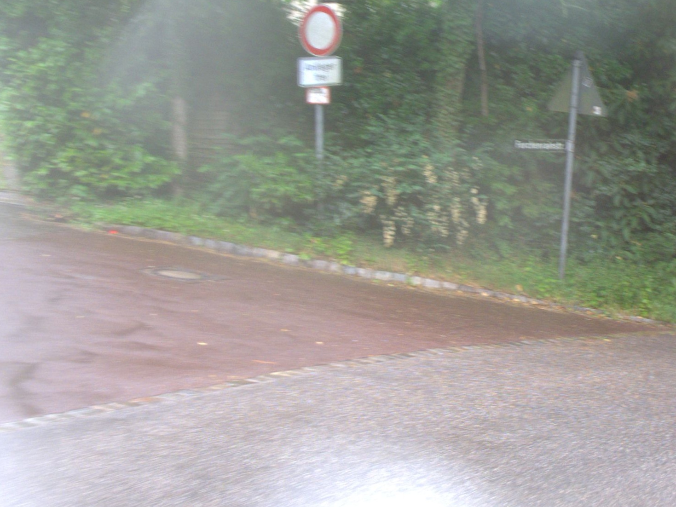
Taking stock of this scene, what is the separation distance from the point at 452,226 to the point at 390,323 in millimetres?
3274

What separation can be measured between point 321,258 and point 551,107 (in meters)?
3.75

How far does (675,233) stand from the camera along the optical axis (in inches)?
796

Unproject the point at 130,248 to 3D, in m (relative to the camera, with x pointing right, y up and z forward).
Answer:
(-2.25, 0.05, 17.17)

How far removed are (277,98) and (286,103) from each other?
161 mm

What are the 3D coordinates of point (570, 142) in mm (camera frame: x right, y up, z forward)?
(2736, 1298, 18590)

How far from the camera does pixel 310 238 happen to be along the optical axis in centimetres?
1808

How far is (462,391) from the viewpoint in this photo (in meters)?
11.6

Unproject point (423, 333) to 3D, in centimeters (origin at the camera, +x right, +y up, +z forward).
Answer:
(80, -75, 1486)

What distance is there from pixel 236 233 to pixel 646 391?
6335 mm

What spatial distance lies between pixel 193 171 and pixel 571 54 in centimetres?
491

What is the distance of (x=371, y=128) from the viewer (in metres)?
19.3

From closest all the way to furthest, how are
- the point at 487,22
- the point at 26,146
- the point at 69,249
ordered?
1. the point at 69,249
2. the point at 487,22
3. the point at 26,146

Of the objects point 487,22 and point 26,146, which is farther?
point 26,146

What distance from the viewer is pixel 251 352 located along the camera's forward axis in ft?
40.7

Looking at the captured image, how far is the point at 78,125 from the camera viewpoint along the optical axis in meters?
19.1

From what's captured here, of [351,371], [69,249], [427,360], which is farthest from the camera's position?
[69,249]

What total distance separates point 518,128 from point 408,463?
1086 cm

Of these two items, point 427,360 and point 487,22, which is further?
point 487,22

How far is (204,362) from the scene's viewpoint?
11.9 metres

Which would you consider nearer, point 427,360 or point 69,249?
point 427,360

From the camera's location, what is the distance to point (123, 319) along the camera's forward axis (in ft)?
43.1

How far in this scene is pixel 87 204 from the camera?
19.2 metres
